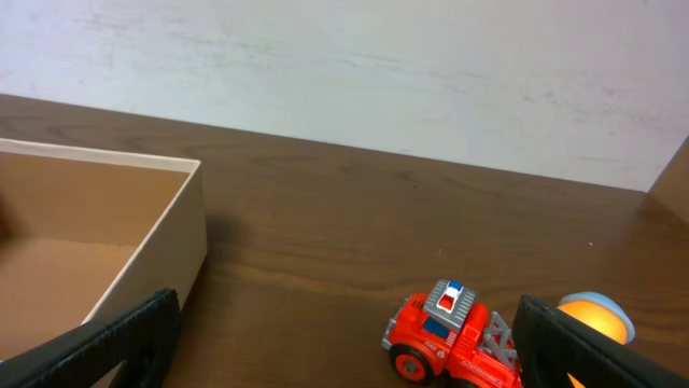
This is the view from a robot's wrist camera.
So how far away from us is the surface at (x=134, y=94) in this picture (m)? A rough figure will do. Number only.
0.58

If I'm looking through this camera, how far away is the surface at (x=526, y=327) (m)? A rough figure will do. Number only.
0.09

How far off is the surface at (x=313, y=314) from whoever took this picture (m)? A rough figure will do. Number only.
0.30

